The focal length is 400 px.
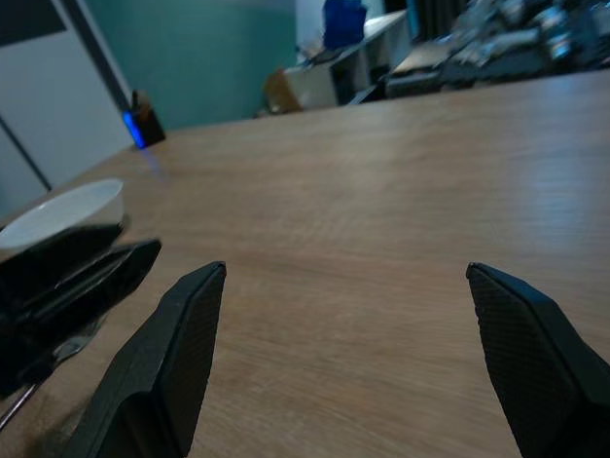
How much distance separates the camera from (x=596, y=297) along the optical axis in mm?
239

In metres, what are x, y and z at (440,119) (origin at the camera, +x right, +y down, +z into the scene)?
(0.184, -0.150, 0.547)

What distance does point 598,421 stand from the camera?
0.068 metres

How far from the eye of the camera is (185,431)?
0.256ft

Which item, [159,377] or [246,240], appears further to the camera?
[246,240]

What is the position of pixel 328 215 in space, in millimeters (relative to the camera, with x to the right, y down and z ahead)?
(24, -15, 415)

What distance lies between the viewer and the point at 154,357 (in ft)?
0.232

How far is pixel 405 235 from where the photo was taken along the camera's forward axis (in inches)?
13.69

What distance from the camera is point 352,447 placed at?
0.208 meters

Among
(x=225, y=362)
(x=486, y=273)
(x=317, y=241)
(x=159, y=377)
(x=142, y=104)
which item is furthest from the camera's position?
(x=142, y=104)

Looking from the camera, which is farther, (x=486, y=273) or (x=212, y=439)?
(x=212, y=439)

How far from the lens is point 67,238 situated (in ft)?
0.862

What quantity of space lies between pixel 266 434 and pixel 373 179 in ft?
0.981

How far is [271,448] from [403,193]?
271 mm

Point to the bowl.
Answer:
[63,212]

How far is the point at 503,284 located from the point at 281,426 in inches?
7.14

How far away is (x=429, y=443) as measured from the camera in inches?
7.81

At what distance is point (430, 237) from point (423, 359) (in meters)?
0.123
